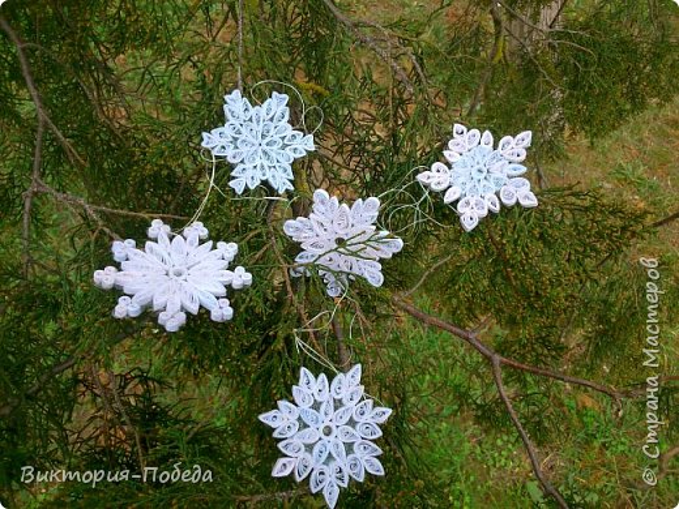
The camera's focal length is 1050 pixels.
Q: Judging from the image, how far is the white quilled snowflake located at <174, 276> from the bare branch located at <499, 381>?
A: The distance of the white quilled snowflake located at <174, 276> from the bare branch located at <499, 381> is about 22.0 centimeters.
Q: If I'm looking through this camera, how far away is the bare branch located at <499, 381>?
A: The distance between the lens and the bare branch located at <499, 381> is 67.0 centimeters.
